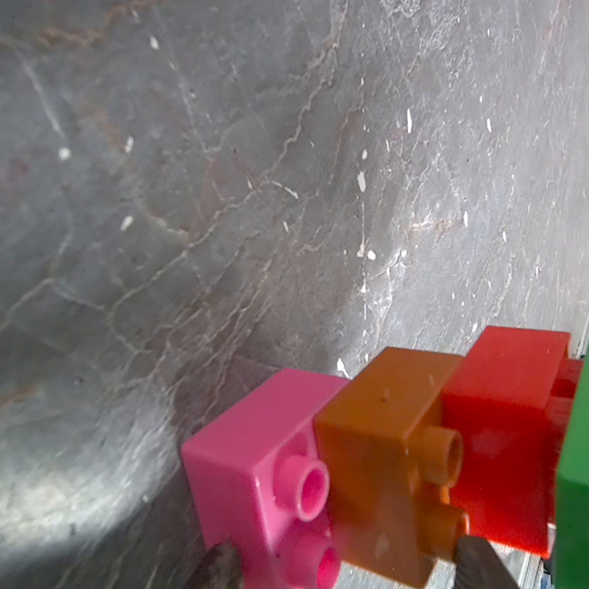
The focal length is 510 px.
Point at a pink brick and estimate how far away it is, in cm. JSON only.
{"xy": [258, 476], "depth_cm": 7.9}
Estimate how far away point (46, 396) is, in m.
0.067
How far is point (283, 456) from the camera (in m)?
0.082
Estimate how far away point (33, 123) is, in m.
0.064
